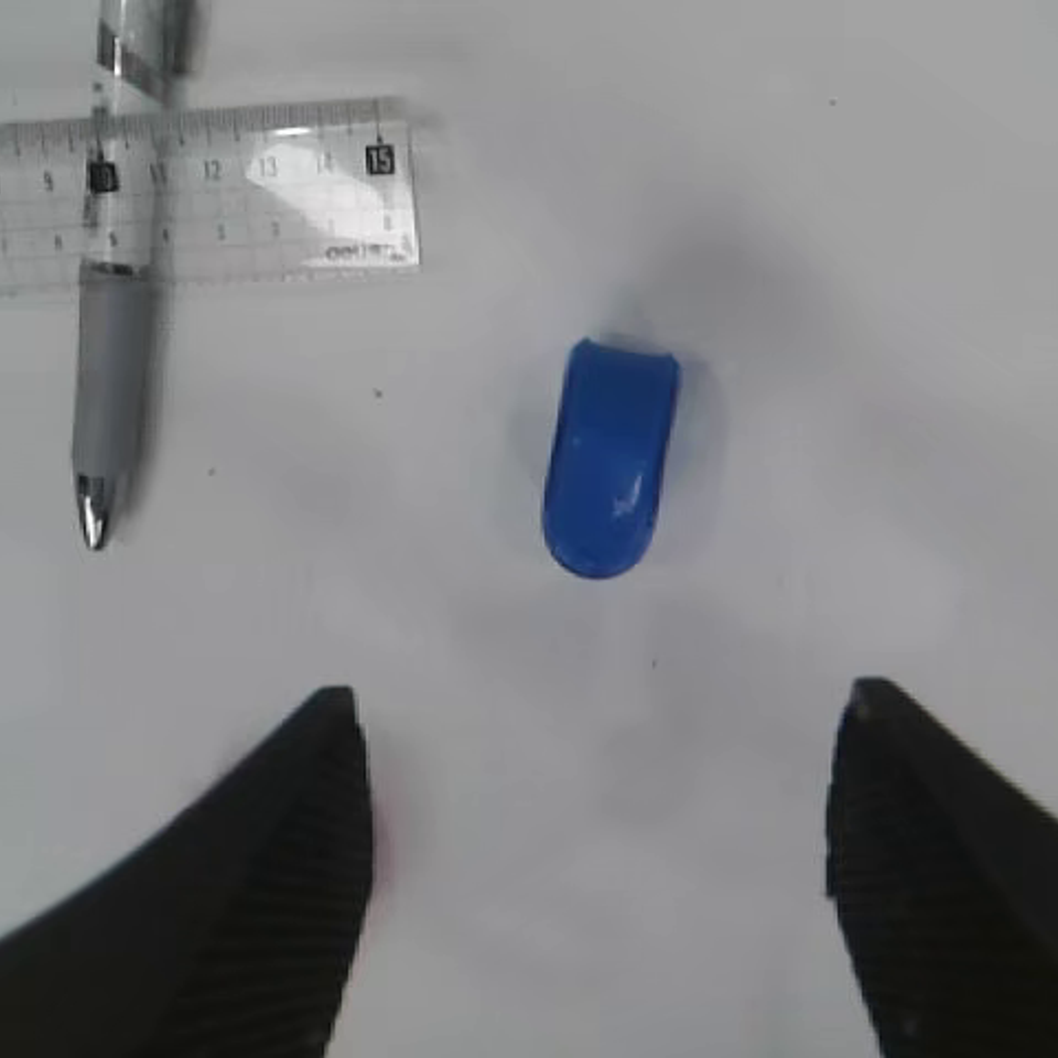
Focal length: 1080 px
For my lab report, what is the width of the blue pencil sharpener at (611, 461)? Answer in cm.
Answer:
1.9 centimetres
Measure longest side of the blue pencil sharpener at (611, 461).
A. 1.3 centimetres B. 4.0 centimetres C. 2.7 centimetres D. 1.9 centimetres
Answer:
B.
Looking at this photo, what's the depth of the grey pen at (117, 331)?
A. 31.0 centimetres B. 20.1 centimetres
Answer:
B.
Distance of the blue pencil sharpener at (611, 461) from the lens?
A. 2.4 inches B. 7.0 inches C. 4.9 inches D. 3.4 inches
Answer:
B.
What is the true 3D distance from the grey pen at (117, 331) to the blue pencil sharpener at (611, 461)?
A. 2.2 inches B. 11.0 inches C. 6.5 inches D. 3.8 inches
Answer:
D.
